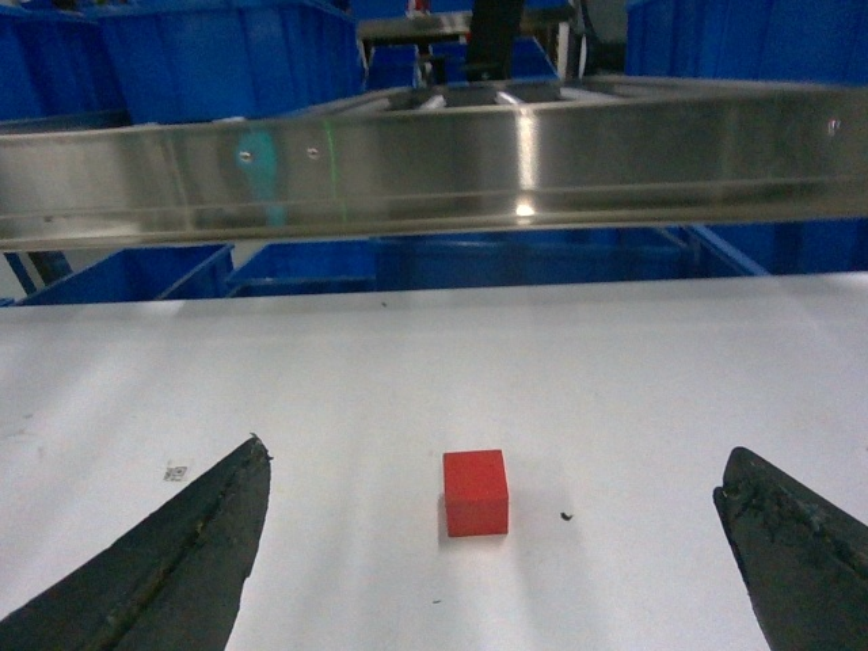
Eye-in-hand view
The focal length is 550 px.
Give your best guess for how wide the magnetic block is. Reply in plain English.
Around 36 millimetres across.

How far do you reckon the white tabletop is from the magnetic block? Reply in plain English.
About 175 millimetres apart.

